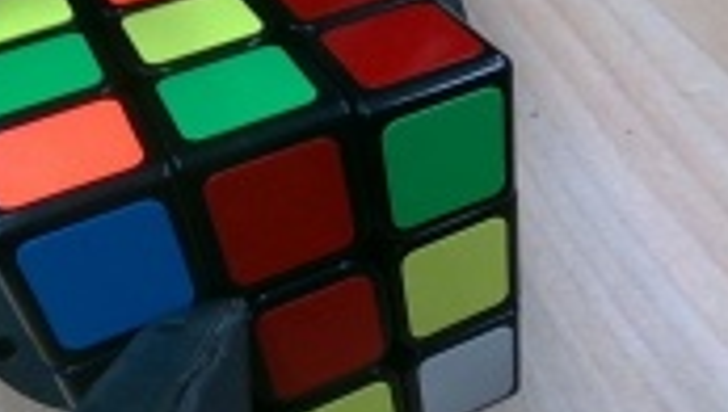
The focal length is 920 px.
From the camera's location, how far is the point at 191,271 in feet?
0.279

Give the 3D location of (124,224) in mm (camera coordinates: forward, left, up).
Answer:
(80, 20, -2)

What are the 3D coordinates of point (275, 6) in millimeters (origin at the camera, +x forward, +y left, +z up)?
(98, 9, 20)

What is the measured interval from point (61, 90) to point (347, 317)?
35 mm

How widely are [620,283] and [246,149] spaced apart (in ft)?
0.349

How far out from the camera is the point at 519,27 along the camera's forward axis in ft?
0.684

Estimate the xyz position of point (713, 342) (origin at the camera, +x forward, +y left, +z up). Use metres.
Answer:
(0.161, -0.064, -0.025)

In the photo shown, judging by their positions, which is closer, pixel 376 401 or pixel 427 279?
pixel 427 279

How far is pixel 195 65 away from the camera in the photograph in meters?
0.091

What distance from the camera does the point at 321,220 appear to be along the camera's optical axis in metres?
0.088

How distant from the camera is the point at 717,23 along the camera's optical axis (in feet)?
0.693

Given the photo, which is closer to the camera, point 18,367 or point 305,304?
point 305,304

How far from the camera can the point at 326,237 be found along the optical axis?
89 millimetres

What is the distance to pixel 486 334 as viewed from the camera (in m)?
0.124

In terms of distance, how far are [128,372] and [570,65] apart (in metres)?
0.148

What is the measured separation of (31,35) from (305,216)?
0.115 ft

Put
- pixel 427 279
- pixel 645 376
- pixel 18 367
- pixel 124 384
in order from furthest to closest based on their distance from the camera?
1. pixel 645 376
2. pixel 18 367
3. pixel 427 279
4. pixel 124 384

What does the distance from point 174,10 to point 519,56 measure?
0.387 feet

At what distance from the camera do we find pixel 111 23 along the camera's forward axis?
0.321ft

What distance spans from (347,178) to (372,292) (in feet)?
0.044

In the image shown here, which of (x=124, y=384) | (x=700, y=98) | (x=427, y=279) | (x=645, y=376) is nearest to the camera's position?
(x=124, y=384)

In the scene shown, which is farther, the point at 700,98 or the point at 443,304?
the point at 700,98

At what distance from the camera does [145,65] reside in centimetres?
9.2
